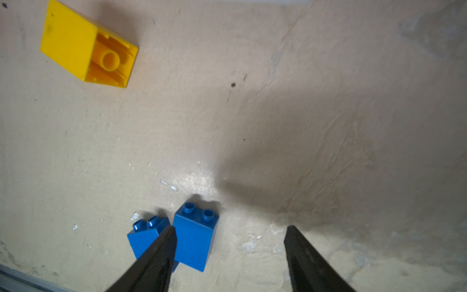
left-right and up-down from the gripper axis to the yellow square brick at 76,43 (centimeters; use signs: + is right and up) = -10, 10
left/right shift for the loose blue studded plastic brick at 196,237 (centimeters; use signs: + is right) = -3
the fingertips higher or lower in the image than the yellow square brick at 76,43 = lower
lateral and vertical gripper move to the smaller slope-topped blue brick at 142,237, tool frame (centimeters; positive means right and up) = -7, -4
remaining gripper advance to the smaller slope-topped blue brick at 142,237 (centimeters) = 3
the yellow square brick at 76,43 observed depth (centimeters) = 10
